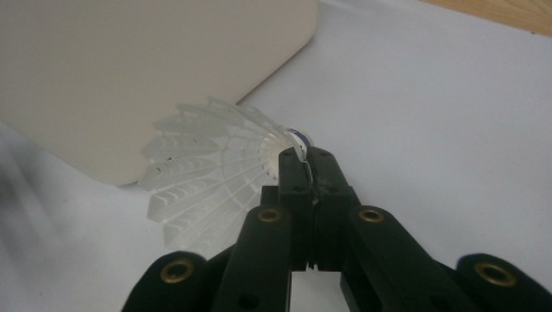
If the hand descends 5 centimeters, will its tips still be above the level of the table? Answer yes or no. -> Yes.
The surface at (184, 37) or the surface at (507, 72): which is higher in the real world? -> surface at (184, 37)
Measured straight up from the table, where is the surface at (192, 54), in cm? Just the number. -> 7.4
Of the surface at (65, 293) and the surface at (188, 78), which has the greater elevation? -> surface at (188, 78)
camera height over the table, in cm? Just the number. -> 18.3
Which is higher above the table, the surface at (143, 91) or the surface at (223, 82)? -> surface at (143, 91)
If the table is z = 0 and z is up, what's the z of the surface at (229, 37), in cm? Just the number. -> 6.8
